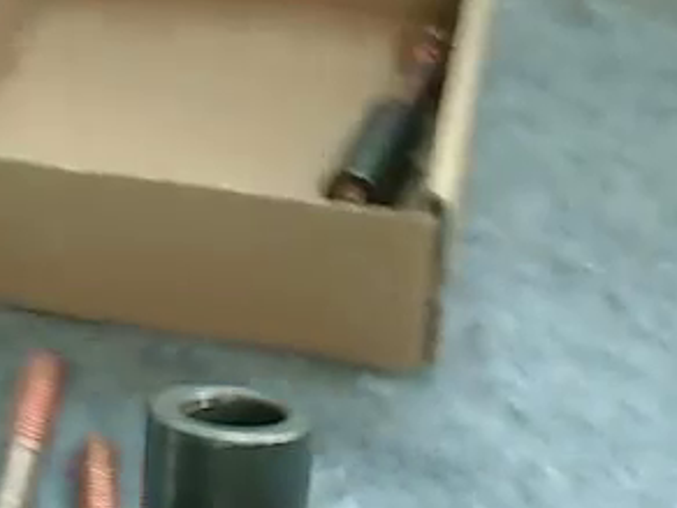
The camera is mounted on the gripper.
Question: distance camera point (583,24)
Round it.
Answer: The depth of point (583,24) is 0.35 metres.

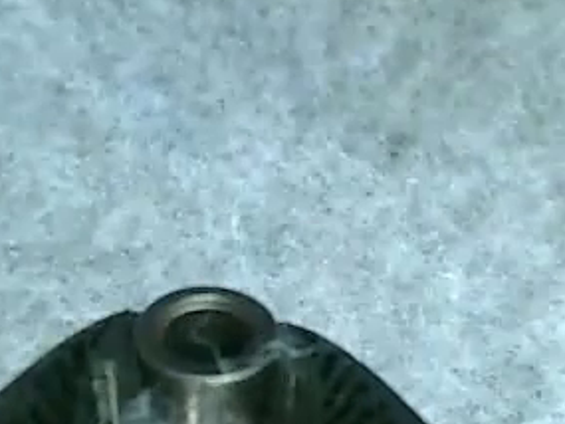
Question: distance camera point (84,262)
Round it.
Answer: The depth of point (84,262) is 0.17 metres.

